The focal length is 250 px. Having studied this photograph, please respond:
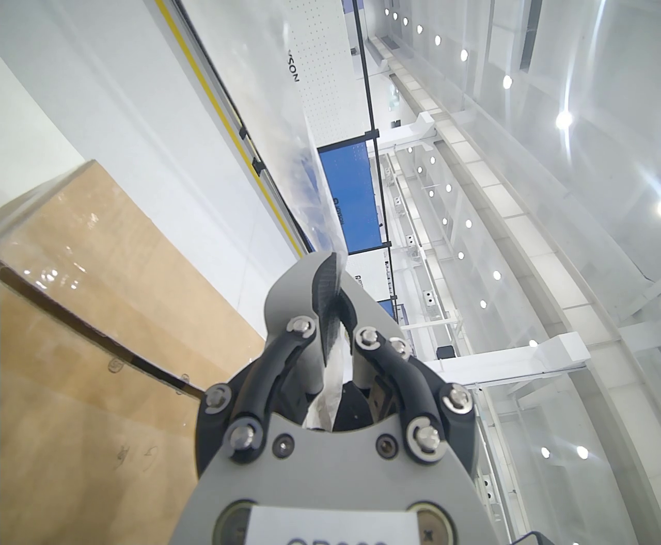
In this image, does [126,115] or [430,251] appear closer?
[126,115]

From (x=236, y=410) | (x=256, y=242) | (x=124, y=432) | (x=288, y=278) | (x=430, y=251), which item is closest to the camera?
(x=236, y=410)

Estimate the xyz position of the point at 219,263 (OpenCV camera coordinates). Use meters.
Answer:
(-0.733, -0.053, 1.509)

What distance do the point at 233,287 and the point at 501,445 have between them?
21.884 feet

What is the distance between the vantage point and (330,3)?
1473 mm

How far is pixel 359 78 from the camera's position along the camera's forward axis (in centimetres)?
183.3

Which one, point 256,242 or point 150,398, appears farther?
point 256,242

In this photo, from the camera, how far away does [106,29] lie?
95.5 cm

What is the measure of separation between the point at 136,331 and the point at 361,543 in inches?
7.53

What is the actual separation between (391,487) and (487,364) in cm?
613.5

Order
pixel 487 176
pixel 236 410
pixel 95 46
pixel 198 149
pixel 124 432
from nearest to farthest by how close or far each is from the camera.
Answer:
pixel 236 410, pixel 124 432, pixel 95 46, pixel 198 149, pixel 487 176

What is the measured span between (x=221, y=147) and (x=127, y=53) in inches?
29.23

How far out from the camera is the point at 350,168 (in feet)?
7.809

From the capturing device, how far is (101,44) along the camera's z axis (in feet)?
3.054

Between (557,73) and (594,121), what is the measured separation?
114.5 cm

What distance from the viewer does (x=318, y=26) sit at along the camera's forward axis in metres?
1.565

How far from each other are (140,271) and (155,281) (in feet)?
0.048

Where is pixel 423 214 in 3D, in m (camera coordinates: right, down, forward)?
(2.754, -1.863, 7.892)

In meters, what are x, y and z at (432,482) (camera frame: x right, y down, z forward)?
(0.021, 0.047, 0.052)

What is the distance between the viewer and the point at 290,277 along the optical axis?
0.109 metres

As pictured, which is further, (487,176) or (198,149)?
(487,176)

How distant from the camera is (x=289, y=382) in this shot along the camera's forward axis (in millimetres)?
83

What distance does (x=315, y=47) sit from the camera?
5.446 ft
